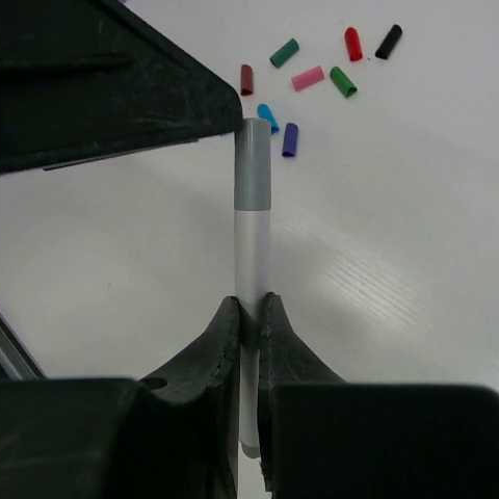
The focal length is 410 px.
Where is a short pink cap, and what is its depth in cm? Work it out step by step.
Location: (314, 75)
Edge pixels: (294, 84), (322, 71)
Size in pixels = √((322 - 294)² + (84 - 71)²) = 31 px
Physical size ≈ 2.9 cm
Depth = focal length × physical size / size in pixels = 410 × 2.9 / 31 = 38.4 cm
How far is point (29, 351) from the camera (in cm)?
40.9
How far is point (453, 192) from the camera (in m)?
0.32
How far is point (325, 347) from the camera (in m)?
0.32
